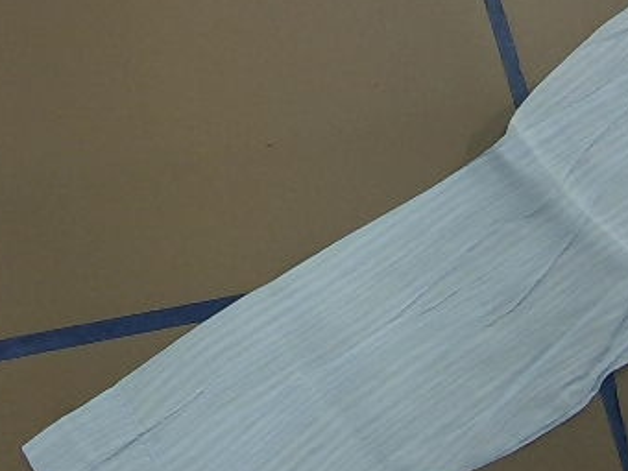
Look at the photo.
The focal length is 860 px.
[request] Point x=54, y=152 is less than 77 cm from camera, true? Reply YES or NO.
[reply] YES
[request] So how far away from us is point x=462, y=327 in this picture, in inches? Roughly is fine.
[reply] 17 in
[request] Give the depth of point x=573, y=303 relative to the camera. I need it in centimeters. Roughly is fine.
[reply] 45 cm
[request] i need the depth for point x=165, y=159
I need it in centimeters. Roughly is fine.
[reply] 44 cm
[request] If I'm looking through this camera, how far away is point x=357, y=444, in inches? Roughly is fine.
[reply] 16 in
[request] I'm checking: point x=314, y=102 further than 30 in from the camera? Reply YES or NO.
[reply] NO
